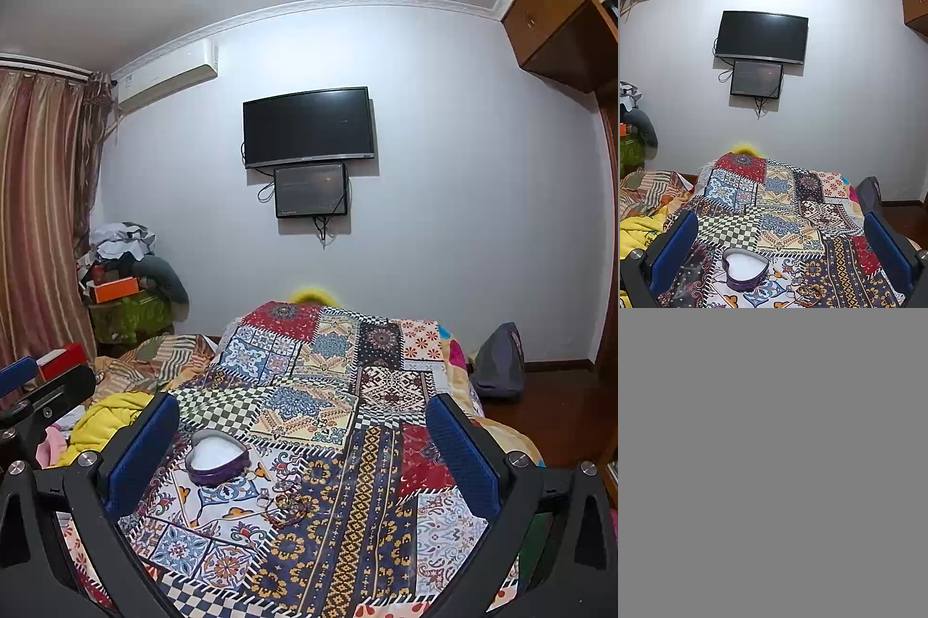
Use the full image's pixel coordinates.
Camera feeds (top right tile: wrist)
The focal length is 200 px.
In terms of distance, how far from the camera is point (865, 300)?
293 millimetres

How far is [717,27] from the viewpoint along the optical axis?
55.78 inches

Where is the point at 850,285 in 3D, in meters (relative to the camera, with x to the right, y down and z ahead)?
(0.171, 0.300, 0.353)

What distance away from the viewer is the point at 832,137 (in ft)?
5.566

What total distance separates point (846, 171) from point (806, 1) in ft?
5.422

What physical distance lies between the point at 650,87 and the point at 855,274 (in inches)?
78.09

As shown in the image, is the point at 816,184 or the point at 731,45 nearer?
the point at 816,184

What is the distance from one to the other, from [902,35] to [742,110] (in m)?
1.820

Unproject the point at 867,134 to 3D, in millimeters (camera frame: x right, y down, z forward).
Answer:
(872, -186, 1697)

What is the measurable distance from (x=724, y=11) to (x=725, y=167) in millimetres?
1370

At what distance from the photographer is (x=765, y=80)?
58.73 inches

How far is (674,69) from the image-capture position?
1491 mm

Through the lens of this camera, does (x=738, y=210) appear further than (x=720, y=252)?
Yes

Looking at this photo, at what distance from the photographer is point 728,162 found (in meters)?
0.925

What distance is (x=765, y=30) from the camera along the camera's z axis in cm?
138.5

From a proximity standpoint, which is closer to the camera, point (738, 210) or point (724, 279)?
point (724, 279)

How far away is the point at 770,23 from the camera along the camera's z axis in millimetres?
1370
